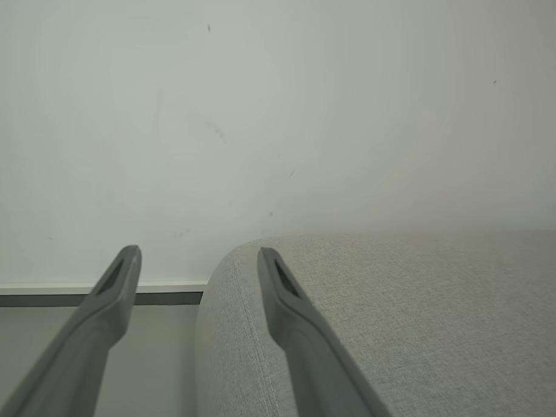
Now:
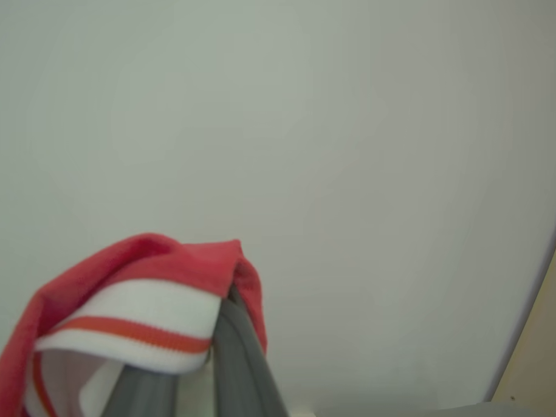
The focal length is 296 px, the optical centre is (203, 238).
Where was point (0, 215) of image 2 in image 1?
[106, 31]
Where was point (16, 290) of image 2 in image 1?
[133, 118]
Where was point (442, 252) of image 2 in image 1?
out of view
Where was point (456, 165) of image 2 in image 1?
out of view
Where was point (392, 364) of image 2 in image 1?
[532, 184]
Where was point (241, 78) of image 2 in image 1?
out of view
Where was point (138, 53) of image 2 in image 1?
out of view
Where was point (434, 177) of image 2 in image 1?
out of view
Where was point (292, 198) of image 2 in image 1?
out of view
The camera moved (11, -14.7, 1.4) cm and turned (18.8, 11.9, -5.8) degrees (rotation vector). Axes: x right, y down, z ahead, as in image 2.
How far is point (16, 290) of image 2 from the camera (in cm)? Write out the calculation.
Same point in image 1: (133, 118)
Lens distortion: small
Without the rotation = (133, 118) rotated by (-18.8, -11.9, 5.8) degrees = (80, 208)
Disparity in y = 208 - 290 = -82 px
Pixels from centre = 208 - 238 = -30 px
Depth = (focal length * move down - pixels from centre * move ahead) / disparity = (296 * (-14.7) - (-30) * 1.4) / (-82) = (-4351.2 - (-42)) / (-82) = -4309.2 / (-82) = 52.6 cm
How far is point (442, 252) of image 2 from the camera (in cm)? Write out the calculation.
Same point in image 1: out of view, so can't triangulate
Estimated depth ~ 69.5 cm
